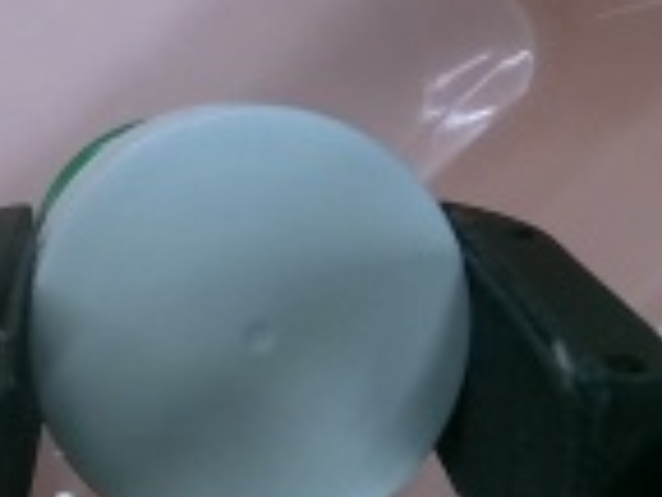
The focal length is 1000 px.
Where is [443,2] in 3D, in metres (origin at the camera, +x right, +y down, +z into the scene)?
(0.030, -0.068, 0.284)

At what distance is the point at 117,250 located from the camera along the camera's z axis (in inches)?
3.43

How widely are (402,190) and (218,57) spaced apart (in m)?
0.185

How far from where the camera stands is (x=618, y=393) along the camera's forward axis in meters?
0.077

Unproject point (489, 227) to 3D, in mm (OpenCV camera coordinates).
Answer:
(15, -2, 101)

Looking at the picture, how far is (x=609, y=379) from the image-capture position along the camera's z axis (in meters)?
0.077

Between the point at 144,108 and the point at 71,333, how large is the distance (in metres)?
0.185

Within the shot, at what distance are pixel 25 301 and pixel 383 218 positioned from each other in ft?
0.109

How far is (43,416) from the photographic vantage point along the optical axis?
8.9 cm

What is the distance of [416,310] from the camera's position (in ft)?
0.307

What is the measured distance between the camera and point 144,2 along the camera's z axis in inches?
10.23

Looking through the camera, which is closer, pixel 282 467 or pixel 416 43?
pixel 282 467

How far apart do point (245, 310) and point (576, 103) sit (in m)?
0.203

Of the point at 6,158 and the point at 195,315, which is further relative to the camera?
the point at 6,158

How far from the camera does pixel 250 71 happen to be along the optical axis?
10.67 inches

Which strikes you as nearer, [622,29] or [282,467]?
[282,467]

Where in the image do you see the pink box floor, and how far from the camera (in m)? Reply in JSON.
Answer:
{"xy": [131, 16], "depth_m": 0.259}

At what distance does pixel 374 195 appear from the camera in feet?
0.302
